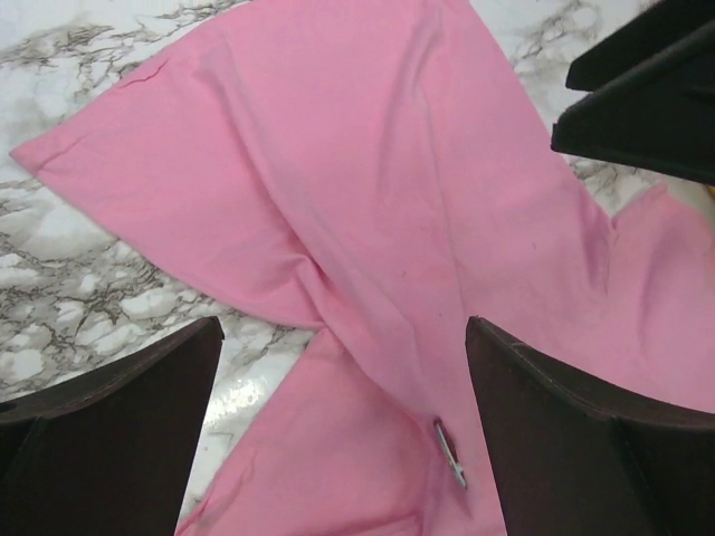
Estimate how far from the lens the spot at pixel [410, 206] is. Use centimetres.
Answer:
~39.0 cm
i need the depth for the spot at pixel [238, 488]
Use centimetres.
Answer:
~30.2 cm
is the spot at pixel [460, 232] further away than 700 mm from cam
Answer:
no
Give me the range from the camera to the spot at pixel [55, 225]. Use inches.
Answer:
~13.4 in
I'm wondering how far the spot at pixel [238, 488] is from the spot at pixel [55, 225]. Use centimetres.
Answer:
~24.6 cm
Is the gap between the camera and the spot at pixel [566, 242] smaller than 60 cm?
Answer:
yes
